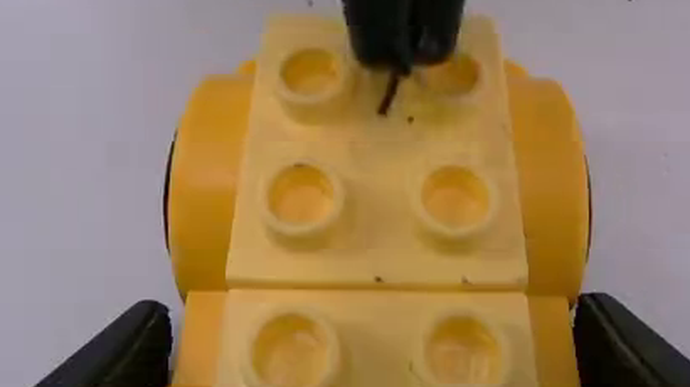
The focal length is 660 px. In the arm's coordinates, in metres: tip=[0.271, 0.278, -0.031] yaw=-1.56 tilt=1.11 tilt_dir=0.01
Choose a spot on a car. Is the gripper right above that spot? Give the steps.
Car: at (377, 190)
Where the gripper would land: (380, 337)
Error right in the image ≈ 0.000 m
Error up in the image ≈ 0.006 m
Image right, in the arm's axes = (cos(yaw), sin(yaw)) = (cos(-1.56), sin(-1.56)) = (0.011, -1.000)
Image up, in the arm's axes = (-sin(yaw), cos(yaw)) = (1.000, 0.011)
Move = error right * image right + error up * image up = 0.000 * (0.011, -1.000) + 0.006 * (1.000, 0.011) = (0.006, 0.000) m
Goal = tip + move = (0.271, 0.278) + (0.006, 0.000) = (0.277, 0.278) m
Distance to move = sqrt(0.006^2 + 0.000^2) = 0.006 m
Lined up (within 0.02 m)? 0.006 < 0.02, so yes
